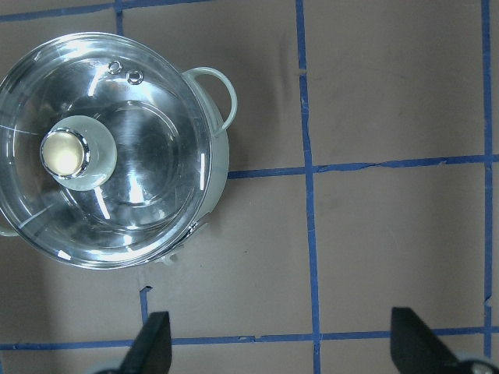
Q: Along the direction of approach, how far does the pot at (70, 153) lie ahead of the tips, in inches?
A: 6.0 in
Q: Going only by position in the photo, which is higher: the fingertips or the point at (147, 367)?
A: the fingertips
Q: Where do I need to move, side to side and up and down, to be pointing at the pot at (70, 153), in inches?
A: 6.4 in to the left; 2.7 in up
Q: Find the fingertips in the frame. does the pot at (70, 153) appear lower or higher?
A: higher
